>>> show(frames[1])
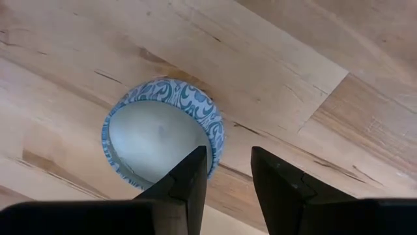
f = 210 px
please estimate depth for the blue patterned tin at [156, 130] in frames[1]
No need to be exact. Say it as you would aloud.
Eleven centimetres.
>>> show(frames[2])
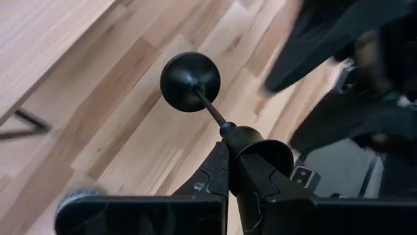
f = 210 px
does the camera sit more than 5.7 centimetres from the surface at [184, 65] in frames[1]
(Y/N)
Y.
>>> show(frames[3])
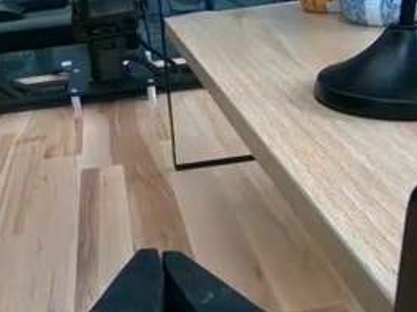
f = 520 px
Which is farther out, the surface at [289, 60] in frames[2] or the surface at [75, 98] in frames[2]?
The surface at [75, 98] in frames[2].
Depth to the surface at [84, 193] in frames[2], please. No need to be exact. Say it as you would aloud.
Twenty-nine centimetres.
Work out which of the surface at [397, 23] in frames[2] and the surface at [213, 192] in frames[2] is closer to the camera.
The surface at [213, 192] in frames[2].
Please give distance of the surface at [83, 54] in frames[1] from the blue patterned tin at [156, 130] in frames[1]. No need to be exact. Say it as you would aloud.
Seven centimetres.
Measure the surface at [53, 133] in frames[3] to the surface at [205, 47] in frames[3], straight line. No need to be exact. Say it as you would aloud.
Thirty-three centimetres.
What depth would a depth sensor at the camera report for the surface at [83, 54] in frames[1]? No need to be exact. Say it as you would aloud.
Twelve centimetres.
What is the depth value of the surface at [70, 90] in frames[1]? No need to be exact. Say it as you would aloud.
Fourteen centimetres.
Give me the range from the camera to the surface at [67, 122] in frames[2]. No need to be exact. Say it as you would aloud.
Thirty-one centimetres.
